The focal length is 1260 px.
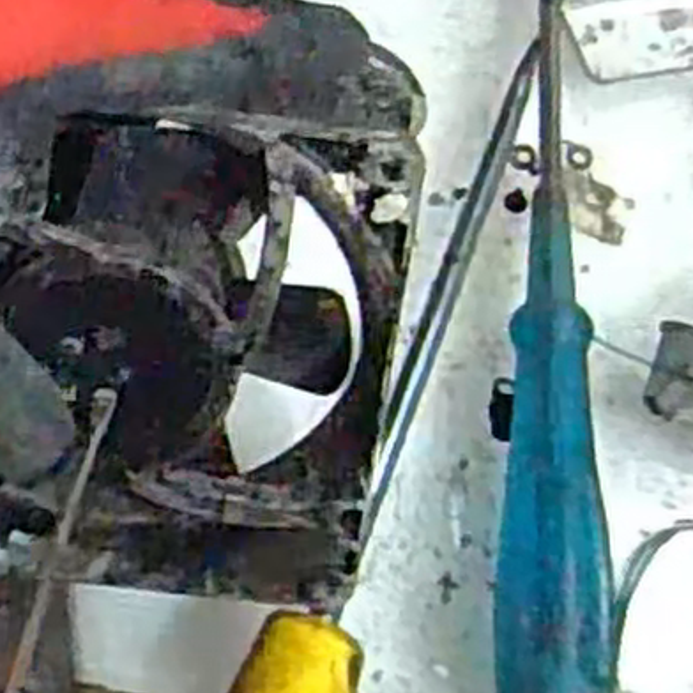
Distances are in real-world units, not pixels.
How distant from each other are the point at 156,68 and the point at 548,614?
162mm

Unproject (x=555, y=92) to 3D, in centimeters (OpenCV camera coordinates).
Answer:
(6.5, -7.9, 38.8)

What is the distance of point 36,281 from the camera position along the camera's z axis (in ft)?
0.823

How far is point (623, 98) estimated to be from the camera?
39.4cm

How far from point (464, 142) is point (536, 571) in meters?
0.134

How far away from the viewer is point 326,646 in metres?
0.292

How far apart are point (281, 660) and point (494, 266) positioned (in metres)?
0.132

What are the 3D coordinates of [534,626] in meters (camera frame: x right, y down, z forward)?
(0.044, 0.064, 0.309)

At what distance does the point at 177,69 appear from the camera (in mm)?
230

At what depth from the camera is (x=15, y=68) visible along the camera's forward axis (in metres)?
0.215

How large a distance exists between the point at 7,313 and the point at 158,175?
0.137ft

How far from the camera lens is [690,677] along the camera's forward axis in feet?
1.069

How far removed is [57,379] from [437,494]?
0.117 m

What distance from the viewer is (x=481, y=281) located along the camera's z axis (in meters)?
0.364

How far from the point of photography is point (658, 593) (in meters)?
0.330

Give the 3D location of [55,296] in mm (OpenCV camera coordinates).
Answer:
(-59, -10, 253)

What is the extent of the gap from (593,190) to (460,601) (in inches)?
5.06

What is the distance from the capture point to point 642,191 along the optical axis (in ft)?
1.249
